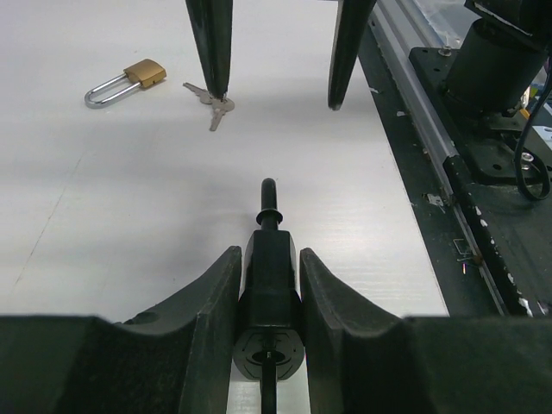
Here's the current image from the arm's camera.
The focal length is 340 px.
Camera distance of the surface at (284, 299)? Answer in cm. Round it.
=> Looks like 12 cm.
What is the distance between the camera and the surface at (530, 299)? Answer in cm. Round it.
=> It's about 19 cm away.
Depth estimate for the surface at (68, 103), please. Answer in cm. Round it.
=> 29 cm.
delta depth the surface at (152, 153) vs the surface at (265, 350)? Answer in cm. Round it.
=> My estimate is 13 cm.
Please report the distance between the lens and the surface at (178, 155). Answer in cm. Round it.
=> Maybe 25 cm.
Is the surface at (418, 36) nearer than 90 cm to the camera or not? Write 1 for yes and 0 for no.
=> 1
